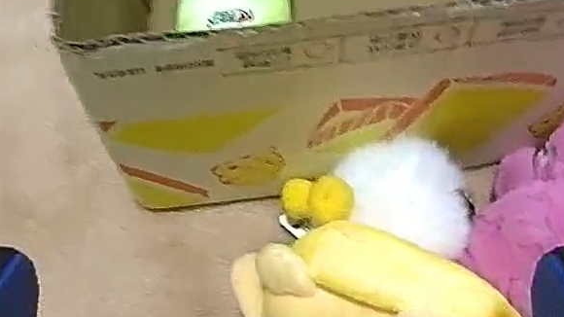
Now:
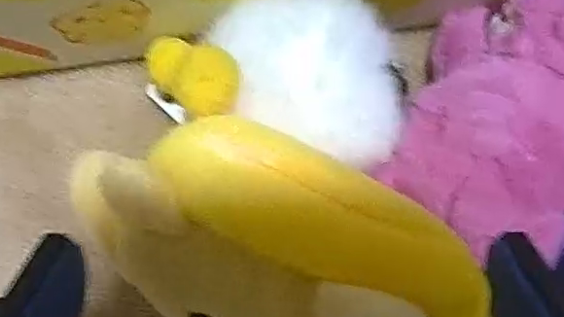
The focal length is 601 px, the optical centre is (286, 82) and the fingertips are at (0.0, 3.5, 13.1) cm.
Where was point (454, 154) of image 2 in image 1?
[508, 246]
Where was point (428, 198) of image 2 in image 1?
[491, 280]
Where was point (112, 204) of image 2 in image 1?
[261, 277]
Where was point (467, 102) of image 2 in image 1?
[516, 209]
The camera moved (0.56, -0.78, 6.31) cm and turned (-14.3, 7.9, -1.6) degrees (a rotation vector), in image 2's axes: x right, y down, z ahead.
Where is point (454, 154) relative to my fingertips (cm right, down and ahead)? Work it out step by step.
Same point in image 1: (508, 246)
Lens distortion: too large to triangulate
Depth: about 13.7 cm
Right of the camera: about 4.0 cm
Down from the camera: about 1.7 cm
From the fingertips = (right, down, depth) - fingertips = (4.0, 1.7, 13.7) - (0.0, 3.5, 13.1) = (4.0, -1.8, 0.6) cm
Between the fingers? maybe
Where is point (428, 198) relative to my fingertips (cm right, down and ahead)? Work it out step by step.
Same point in image 1: (491, 280)
Lens distortion: too large to triangulate
Depth: about 14.0 cm
Right of the camera = (x - centre x) * depth / focal length = (428 - 286) * 14.0 / 601 = 3.3 cm
Down from the camera = (y - centre y) * depth / focal length = (198 - 82) * 14.0 / 601 = 2.7 cm
From the fingertips = (right, down, depth) - fingertips = (3.3, 2.7, 14.0) - (0.0, 3.5, 13.1) = (3.3, -0.8, 0.9) cm
Between the fingers? maybe
